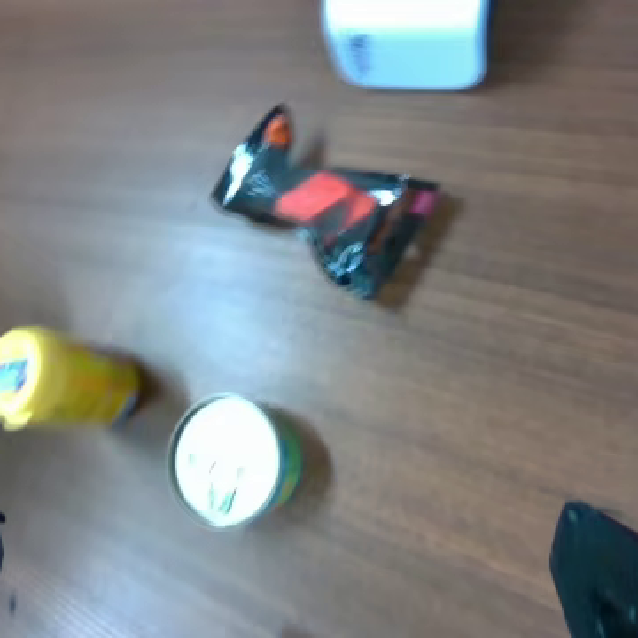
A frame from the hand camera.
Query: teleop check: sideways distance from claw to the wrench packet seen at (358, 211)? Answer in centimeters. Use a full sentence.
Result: Relative to the jaws, the side-to-side position of the wrench packet seen at (358, 211) is 4.8cm right.
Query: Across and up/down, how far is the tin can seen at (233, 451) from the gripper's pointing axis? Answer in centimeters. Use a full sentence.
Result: In the end effector's frame, pointing the fingers straight at the tin can seen at (233, 451) calls for a shift of 2.7cm left and 13.8cm down.
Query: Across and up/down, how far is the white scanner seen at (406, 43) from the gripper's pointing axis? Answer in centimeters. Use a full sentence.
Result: To center the white scanner seen at (406, 43) on the tool axis, the gripper moves 7.2cm right and 7.8cm up.
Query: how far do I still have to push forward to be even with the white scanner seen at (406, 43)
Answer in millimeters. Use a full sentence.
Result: In the gripper's forward direction, the gap from the tips to the white scanner seen at (406, 43) measures 289mm.
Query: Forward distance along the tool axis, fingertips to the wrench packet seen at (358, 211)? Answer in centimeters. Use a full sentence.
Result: The fingertips would draw level with the wrench packet seen at (358, 211) after a forward move of 27.3cm.
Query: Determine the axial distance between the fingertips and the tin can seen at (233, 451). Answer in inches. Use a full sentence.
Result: The tin can seen at (233, 451) lies ahead of the gripper tips, along the gripper axis, by 7.8in.
